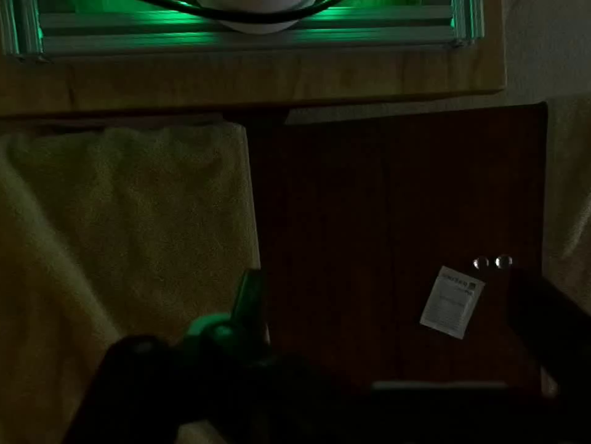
Let me check the distance from the dark counter seen at 325,216 to the spot at 502,134. Answer in millimetres. Answer: 239 mm
Determine the distance from the spot at 554,146 to the spot at 166,206. Answer in millimetres. Answer: 470 mm
Estimate depth: the spot at 285,59. Answer in millimetres. Answer: 514 mm
How far apart are the spot at 285,59 and the spot at 174,173 in real space, point to point (millimetres)? Answer: 179 mm
Now find how far the spot at 369,42 is from the spot at 486,120. Answer in millimetres. Answer: 172 mm
What's the camera's distance to the spot at 502,134 (millimetres)? Answer: 547 mm
Please tell me the depth of the spot at 369,42 as seen from the camera. Answer in millimetres. Answer: 503 mm
Give me the range from the camera to the dark counter seen at 325,216. Answer in millimetres. Answer: 531 mm
